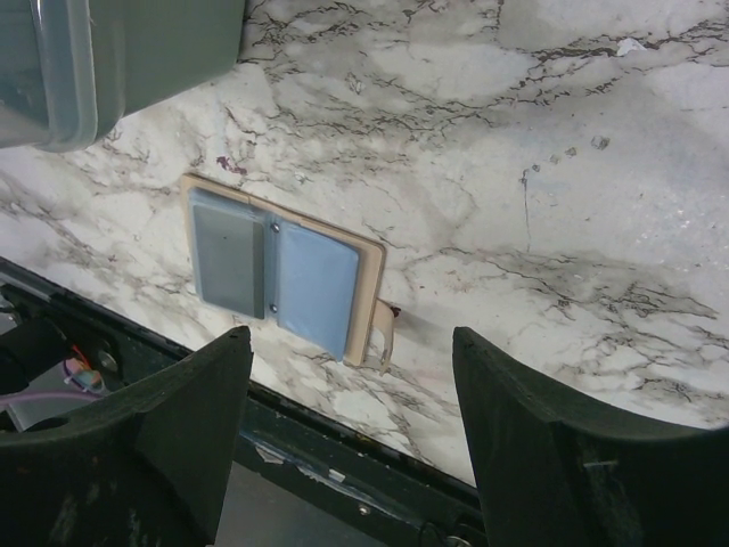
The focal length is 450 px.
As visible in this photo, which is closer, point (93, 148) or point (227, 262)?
point (227, 262)

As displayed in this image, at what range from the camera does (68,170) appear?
38.3 centimetres

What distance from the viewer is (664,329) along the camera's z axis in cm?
22.3

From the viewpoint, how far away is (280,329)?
360 millimetres

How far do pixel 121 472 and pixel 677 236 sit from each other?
0.226m

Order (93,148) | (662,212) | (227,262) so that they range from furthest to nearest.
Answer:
(93,148) → (227,262) → (662,212)

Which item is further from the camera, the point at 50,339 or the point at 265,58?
the point at 50,339

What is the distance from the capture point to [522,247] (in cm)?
23.5

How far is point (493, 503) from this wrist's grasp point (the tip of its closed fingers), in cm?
6.8

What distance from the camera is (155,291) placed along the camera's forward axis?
1.361 feet

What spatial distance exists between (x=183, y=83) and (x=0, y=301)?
54.5 cm

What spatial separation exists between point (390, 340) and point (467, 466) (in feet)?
0.406

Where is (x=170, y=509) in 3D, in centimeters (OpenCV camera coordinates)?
(-3.9, 4.6, 8.7)

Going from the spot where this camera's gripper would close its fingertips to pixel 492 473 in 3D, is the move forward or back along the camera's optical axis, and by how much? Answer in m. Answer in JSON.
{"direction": "back", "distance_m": 0.049}

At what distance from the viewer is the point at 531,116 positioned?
20.2cm

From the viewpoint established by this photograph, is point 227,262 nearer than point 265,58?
No

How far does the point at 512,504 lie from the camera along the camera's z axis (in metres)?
0.087

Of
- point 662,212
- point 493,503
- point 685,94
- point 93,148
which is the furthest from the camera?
point 93,148

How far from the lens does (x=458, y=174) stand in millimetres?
231

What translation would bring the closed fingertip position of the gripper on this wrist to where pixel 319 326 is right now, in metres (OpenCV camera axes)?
(-0.029, 0.016, 0.172)

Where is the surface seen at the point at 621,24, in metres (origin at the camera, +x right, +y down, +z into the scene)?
(0.099, -0.098, 0.172)

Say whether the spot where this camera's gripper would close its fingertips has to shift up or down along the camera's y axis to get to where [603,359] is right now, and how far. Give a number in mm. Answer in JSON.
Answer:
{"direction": "down", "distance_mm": 26}

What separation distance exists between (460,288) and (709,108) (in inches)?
5.57

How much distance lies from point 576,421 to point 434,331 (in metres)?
0.221

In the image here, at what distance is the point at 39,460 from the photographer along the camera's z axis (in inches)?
2.09

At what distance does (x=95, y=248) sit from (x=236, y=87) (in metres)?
0.260

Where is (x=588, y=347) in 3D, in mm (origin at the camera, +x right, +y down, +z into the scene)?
(122, 39, 247)
